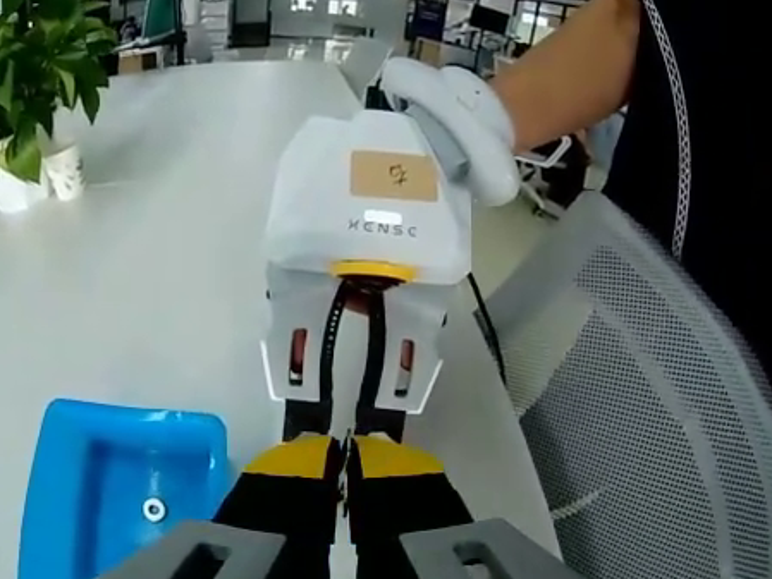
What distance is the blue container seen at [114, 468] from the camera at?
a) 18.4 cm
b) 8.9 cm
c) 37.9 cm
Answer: a)
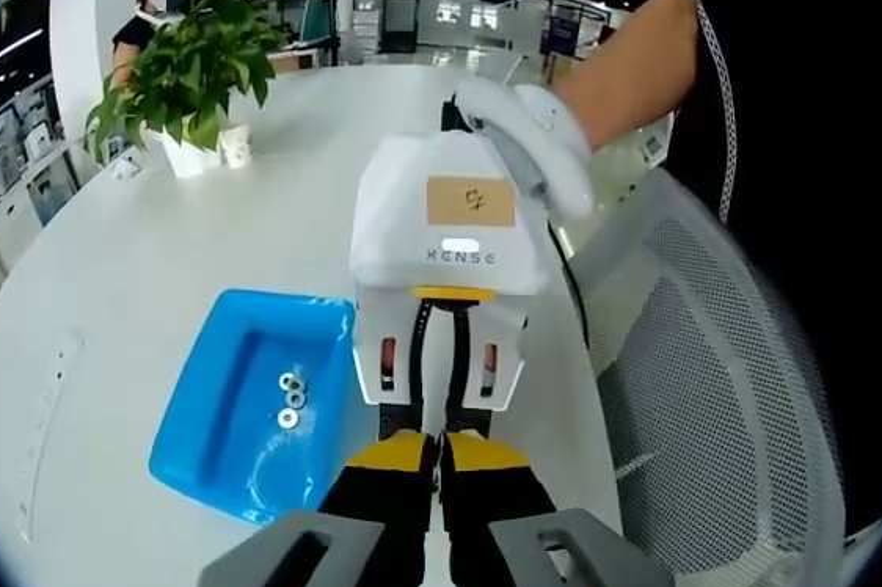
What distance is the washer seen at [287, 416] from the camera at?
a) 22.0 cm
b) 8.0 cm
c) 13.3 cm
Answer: a)
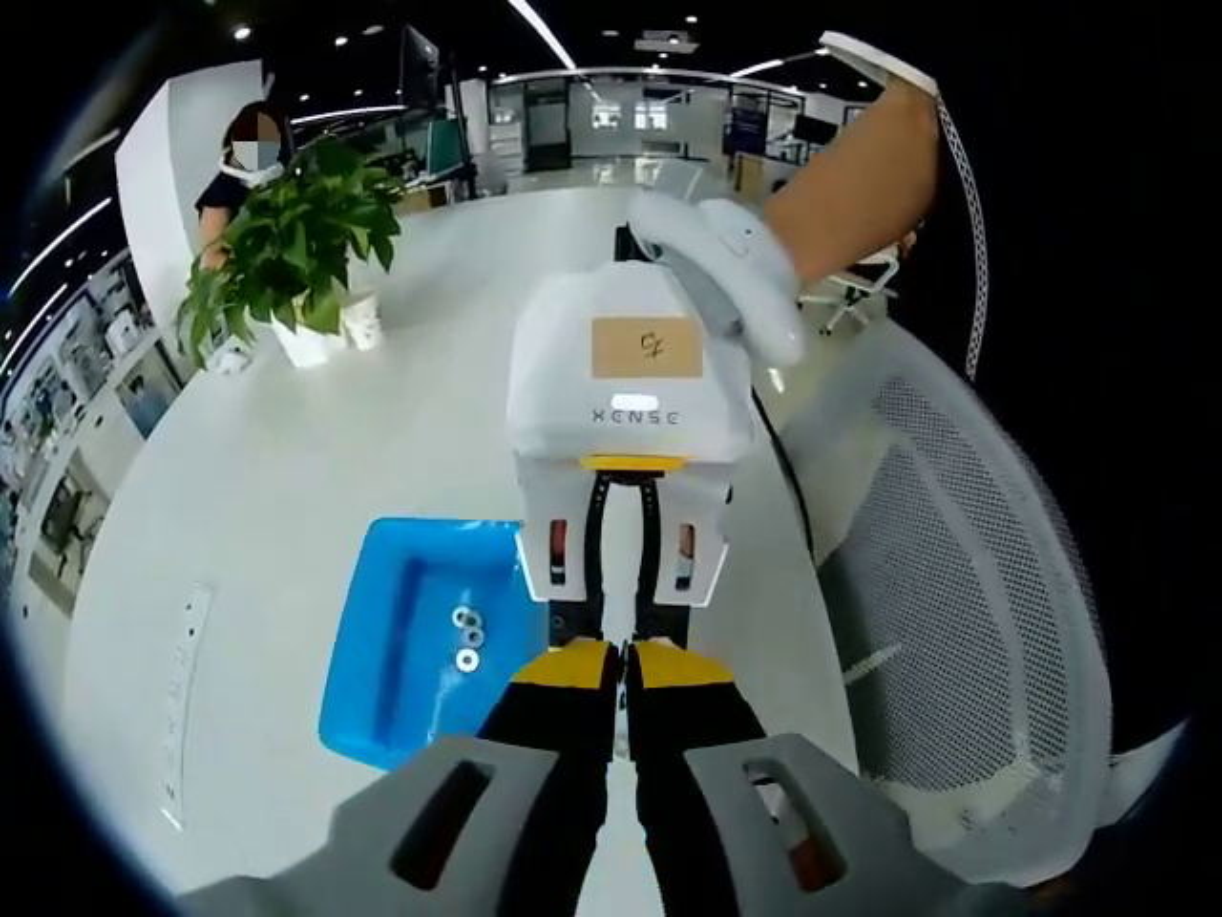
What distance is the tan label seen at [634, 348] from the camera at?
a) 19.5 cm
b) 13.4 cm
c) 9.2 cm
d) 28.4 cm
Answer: c)
